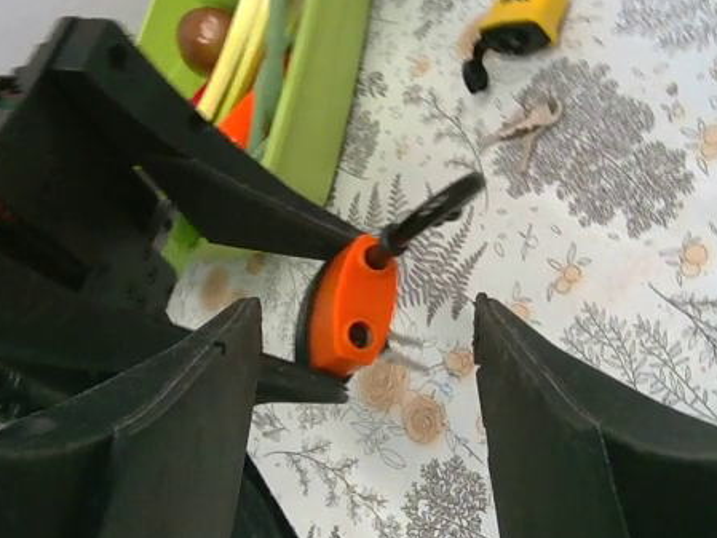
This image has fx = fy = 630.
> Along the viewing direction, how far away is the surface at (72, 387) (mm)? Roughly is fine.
Its depth is about 185 millimeters.
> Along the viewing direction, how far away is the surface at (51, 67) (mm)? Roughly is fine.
Its depth is about 172 millimeters.
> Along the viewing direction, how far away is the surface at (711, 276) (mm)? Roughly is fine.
Its depth is about 281 millimeters.
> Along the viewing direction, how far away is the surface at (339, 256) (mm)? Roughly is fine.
Its depth is about 214 millimeters.
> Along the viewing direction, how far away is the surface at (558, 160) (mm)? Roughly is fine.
Its depth is about 352 millimeters.
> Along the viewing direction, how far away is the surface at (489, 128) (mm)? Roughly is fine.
Its depth is about 392 millimeters.
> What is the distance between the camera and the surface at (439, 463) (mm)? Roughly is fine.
Estimated at 350 millimeters.
